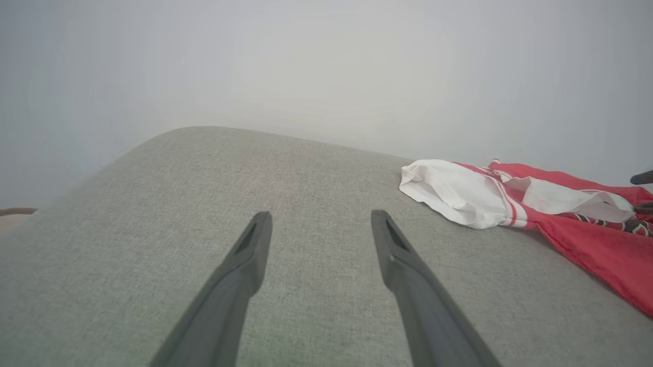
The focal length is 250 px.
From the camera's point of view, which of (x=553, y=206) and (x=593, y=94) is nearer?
(x=553, y=206)

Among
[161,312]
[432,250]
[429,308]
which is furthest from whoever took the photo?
[432,250]

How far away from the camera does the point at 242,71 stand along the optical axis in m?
0.51

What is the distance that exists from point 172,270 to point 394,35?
0.50 meters

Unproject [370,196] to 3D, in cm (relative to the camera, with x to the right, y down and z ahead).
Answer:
(5.2, 0.3, 29.1)

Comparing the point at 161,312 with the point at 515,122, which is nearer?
the point at 161,312

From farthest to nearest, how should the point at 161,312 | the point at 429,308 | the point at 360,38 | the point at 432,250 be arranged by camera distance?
the point at 360,38
the point at 432,250
the point at 161,312
the point at 429,308

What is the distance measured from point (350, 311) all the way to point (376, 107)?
45.1cm

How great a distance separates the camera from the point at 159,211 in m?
0.24

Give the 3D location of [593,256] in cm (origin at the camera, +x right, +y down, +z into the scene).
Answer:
(26.4, 6.3, 23.0)

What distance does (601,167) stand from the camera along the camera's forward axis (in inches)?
22.48

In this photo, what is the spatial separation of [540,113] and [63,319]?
769 mm

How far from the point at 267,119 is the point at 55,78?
49.0cm

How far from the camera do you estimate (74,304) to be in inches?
6.36

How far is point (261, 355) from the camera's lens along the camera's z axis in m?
0.15

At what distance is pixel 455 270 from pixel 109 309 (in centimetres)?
26.7

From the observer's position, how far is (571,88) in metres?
0.48

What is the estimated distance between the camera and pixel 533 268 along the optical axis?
22.8 centimetres

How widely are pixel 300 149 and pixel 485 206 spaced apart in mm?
258

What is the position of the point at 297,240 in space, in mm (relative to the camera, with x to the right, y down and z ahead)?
(-25, 43, 226)

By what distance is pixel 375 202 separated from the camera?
28.2 cm

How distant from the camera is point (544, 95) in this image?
0.49m

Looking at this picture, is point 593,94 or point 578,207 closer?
point 578,207
